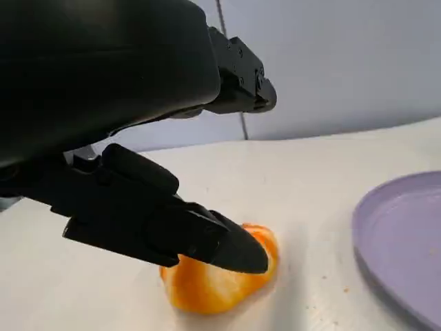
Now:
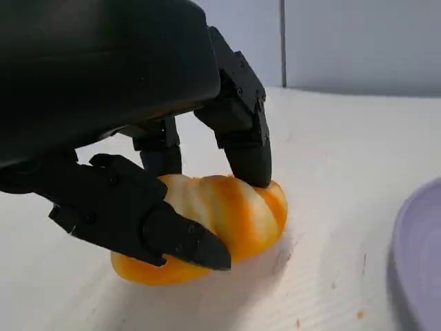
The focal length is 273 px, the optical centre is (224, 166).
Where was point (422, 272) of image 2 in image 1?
[376, 253]
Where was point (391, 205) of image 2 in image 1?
[348, 215]
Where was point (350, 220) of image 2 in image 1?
[324, 231]
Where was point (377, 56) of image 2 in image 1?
[313, 108]
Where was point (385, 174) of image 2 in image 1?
[340, 195]
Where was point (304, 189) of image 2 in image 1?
[286, 217]
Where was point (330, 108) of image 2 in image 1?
[288, 152]
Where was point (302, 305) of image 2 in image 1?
[307, 294]
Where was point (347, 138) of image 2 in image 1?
[307, 173]
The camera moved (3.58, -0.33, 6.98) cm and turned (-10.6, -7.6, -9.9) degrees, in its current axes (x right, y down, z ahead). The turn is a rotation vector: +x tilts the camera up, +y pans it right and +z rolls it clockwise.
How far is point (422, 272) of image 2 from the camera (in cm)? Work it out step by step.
Match in image 1: (376, 253)
Lens distortion: small
Without the rotation = (376, 253) rotated by (10.6, 7.6, 9.9) degrees = (404, 233)
Disparity in y = 233 - 272 = -39 px
Pixels from centre = 233 - 166 = 67 px
Depth = (focal length * move down - pixels from centre * move ahead) / disparity = (273 * (-0.33) - 67 * 6.98) / (-39) = (-90.09 - 467.66) / (-39) = -557.75 / (-39) = 14.3 cm
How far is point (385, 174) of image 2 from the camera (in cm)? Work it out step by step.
Match in image 1: (340, 195)
Lens distortion: small
Without the rotation = (340, 195) rotated by (10.6, 7.6, 9.9) degrees = (381, 169)
Disparity in y = 169 - 174 = -5 px, too small to triangulate
Estimated depth: about 23.2 cm
